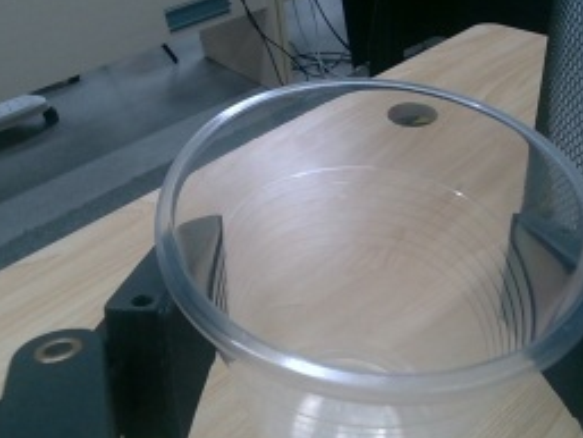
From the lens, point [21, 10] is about 1.22 m away.
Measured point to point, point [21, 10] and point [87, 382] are 1.42 m apart.
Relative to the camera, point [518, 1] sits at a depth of 1.33 m.
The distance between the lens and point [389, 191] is 0.15 m.
